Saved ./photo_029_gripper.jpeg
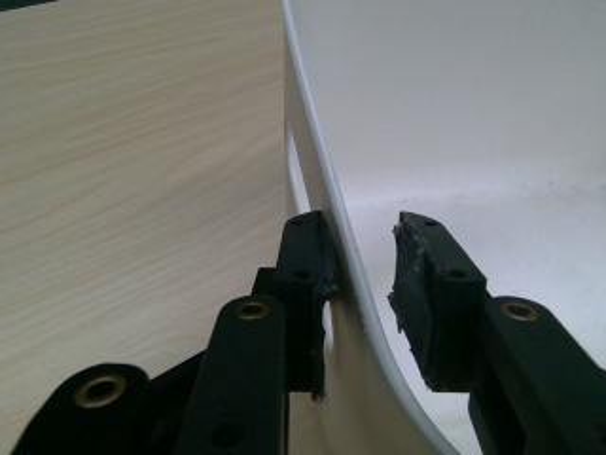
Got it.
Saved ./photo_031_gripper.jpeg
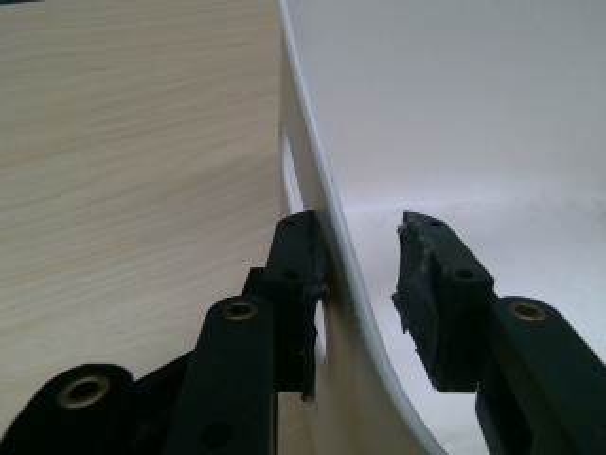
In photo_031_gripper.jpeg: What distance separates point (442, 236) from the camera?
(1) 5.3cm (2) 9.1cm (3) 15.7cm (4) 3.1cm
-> (2)
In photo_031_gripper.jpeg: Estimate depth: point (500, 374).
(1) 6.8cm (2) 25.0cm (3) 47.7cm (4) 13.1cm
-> (1)
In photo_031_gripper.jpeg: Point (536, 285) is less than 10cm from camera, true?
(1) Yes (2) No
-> (2)
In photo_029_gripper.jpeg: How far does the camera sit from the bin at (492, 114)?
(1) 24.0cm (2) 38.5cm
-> (1)
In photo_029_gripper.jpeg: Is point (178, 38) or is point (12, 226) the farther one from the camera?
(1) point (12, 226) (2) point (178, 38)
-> (2)
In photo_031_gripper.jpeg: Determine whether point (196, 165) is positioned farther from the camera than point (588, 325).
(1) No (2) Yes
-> (2)
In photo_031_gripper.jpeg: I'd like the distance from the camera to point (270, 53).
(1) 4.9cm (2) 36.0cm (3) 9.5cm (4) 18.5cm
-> (2)
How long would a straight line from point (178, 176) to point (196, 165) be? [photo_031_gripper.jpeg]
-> 1.4cm
